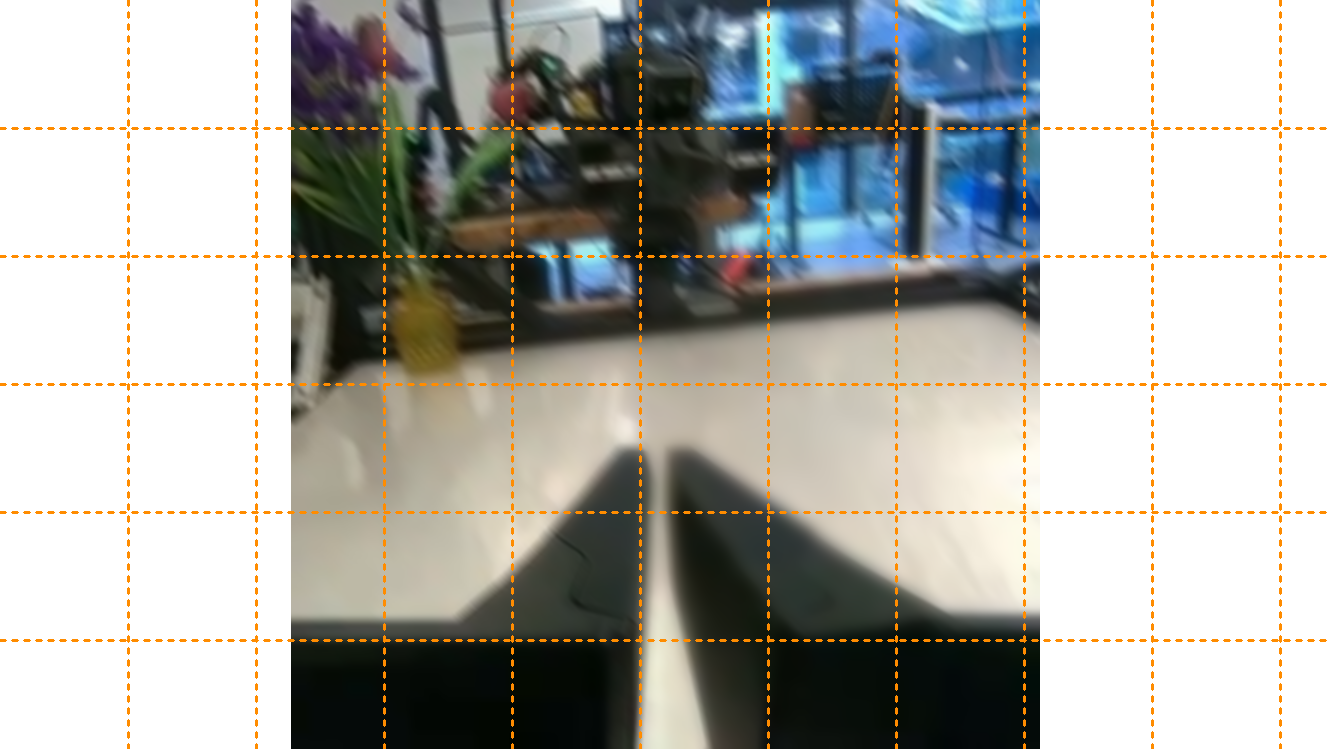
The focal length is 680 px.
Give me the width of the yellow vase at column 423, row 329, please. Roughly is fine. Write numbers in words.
three inches
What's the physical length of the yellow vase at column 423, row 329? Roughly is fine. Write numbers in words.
four inches
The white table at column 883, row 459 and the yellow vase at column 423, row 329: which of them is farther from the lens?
the yellow vase
